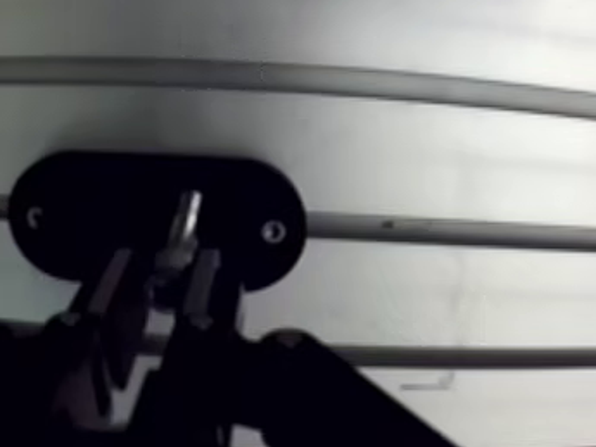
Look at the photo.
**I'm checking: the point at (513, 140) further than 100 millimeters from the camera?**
yes

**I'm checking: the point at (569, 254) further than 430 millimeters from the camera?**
no

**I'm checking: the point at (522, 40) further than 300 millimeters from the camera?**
no

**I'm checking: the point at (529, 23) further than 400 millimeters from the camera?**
no

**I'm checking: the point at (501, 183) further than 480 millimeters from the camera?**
no

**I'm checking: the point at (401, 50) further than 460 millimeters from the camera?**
no

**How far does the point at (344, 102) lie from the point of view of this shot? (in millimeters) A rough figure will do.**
218

